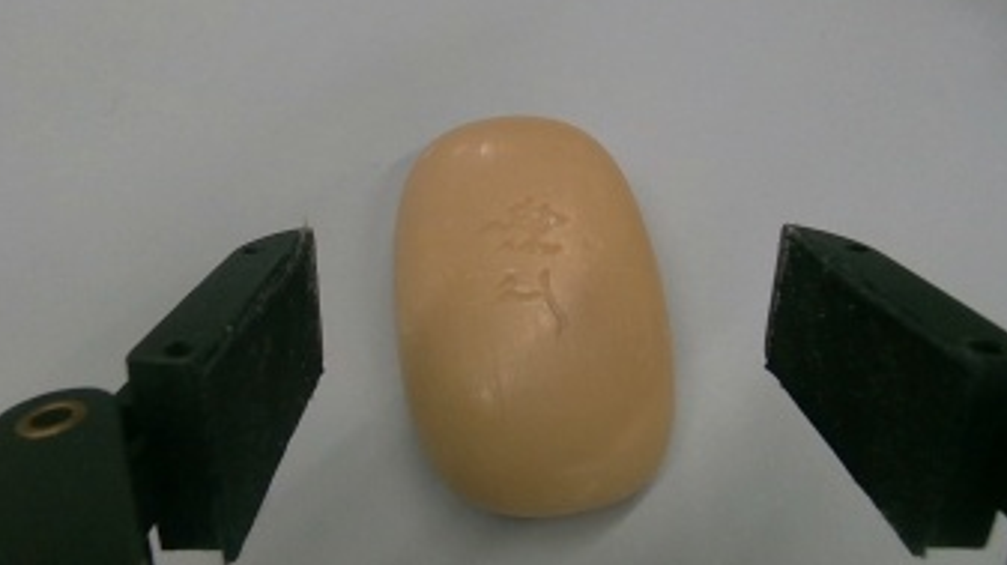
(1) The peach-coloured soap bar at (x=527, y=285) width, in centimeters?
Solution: 5.6 centimeters
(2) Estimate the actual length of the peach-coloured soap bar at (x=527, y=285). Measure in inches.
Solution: Estimated 3.5 inches.
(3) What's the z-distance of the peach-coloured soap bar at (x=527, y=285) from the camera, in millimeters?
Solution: Looks like 132 millimeters.
